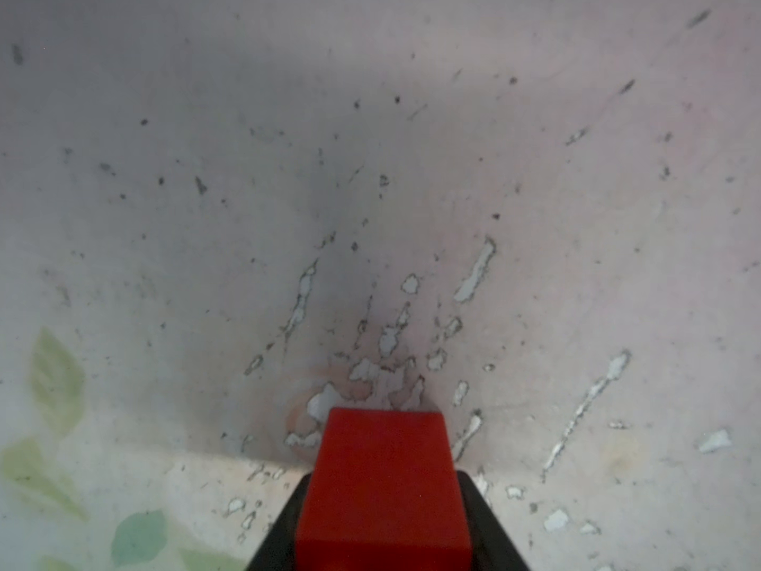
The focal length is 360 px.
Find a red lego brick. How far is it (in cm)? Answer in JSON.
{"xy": [381, 514], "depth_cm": 6.9}
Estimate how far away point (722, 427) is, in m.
0.10
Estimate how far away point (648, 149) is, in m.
0.08
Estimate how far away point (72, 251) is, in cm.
9.1
